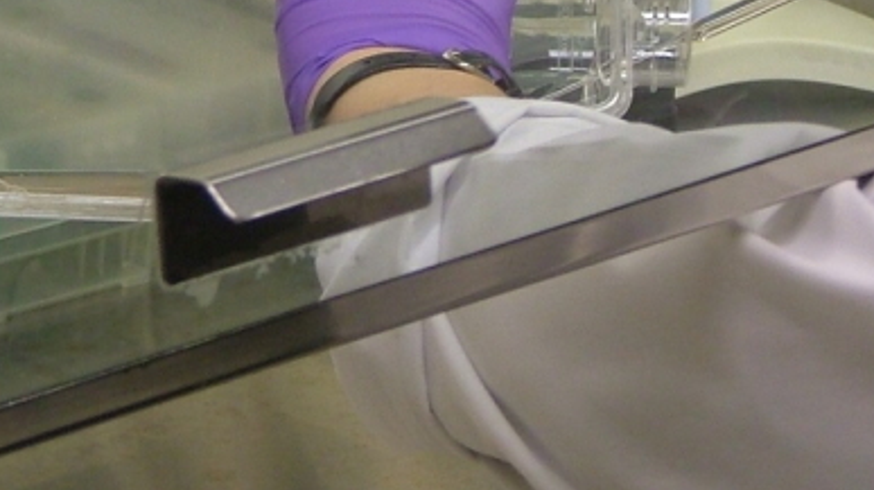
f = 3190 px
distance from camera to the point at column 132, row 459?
123.5 centimeters

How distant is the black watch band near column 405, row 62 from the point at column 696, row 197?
11.1 centimeters

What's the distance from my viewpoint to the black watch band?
94.7 centimeters

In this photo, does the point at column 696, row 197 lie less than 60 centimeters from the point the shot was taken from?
No

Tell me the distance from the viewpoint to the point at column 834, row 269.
91.5 centimeters

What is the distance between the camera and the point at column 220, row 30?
106.1 centimeters

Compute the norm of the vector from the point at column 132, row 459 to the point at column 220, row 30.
24.7 centimeters

